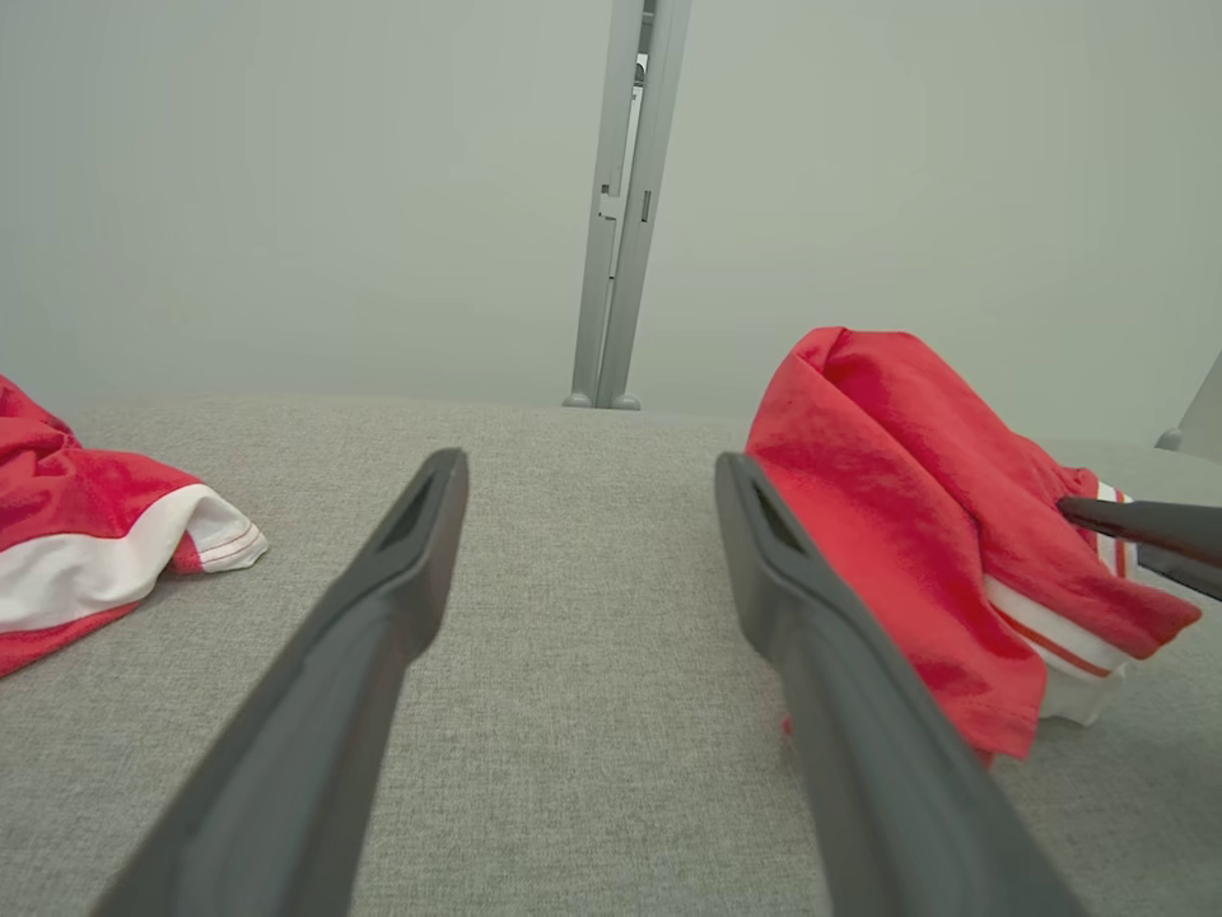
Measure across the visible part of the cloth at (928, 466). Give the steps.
Actual size ≈ 18.6 cm
Endpoints: (822, 329), (1106, 697)
Size in pixels = √((1106 − 822)² + (697 − 329)²) = 465 px
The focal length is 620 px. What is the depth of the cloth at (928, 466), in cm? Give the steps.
Distance from the camera = focal length × actual size / size in pixels = 620 × 18.6 / 465 = 24.8 cm
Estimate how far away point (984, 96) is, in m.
0.71
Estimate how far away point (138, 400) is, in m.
0.43
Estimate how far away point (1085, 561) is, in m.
0.21
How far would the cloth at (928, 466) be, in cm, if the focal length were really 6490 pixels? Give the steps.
Distance from the camera = focal length × actual size / size in pixels = 6490 × 18.6 / 465 = 259.6 cm
